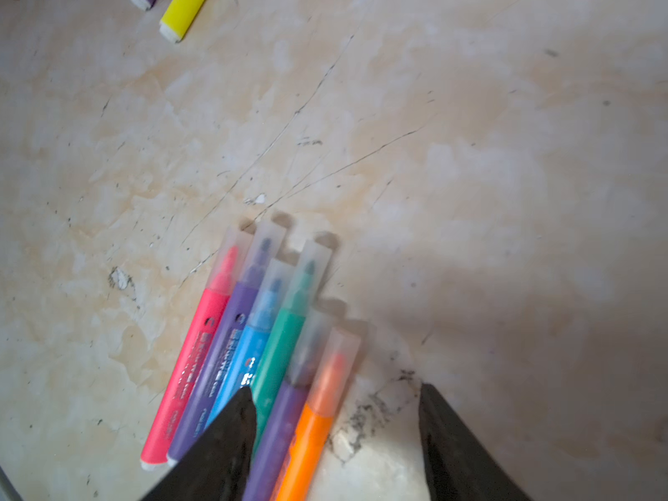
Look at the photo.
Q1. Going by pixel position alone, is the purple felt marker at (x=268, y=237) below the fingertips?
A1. Nope.

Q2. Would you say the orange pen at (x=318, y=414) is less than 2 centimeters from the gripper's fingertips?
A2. nope

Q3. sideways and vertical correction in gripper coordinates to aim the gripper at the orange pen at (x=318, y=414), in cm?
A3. It's 0.9 centimeters left and 3.8 centimeters down.

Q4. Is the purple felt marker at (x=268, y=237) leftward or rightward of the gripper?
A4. Left, I think.

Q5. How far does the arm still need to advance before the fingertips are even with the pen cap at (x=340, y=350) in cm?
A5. Roughly 4.2 centimeters ahead of the tips.

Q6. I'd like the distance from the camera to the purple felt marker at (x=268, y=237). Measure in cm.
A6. It's about 16.0 centimeters away.

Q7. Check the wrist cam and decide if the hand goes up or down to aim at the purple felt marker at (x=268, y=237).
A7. Up, as the camera sees it.

